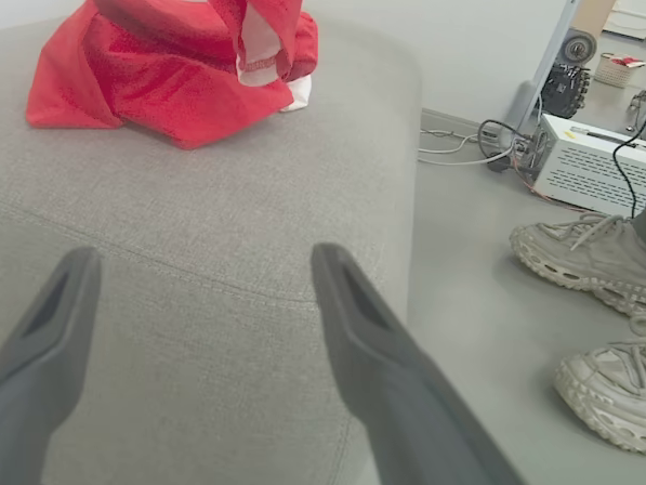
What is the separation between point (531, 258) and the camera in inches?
45.28

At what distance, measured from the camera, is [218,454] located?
0.332m

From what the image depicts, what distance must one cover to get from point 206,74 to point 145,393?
229 millimetres

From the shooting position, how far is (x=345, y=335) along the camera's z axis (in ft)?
0.295

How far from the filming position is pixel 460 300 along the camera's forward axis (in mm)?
998

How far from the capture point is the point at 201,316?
31.2 centimetres

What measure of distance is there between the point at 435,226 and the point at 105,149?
0.948 m

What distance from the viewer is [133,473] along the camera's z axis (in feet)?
1.156

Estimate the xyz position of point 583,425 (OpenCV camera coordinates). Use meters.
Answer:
(0.348, 0.248, 0.795)

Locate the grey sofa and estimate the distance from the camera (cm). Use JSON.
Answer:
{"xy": [62, 222], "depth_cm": 31.6}

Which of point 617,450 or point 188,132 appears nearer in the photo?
point 188,132

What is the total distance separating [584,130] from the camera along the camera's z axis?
1.484m

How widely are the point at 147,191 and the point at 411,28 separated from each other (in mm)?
1369

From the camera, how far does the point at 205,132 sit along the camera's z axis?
380 millimetres

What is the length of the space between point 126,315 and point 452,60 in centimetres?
146.0

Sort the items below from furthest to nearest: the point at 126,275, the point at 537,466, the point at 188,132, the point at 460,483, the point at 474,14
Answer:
1. the point at 474,14
2. the point at 537,466
3. the point at 188,132
4. the point at 126,275
5. the point at 460,483

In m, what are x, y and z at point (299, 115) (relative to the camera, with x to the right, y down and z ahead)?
(-0.021, -0.117, 0.488)

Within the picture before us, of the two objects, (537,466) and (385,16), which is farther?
(385,16)
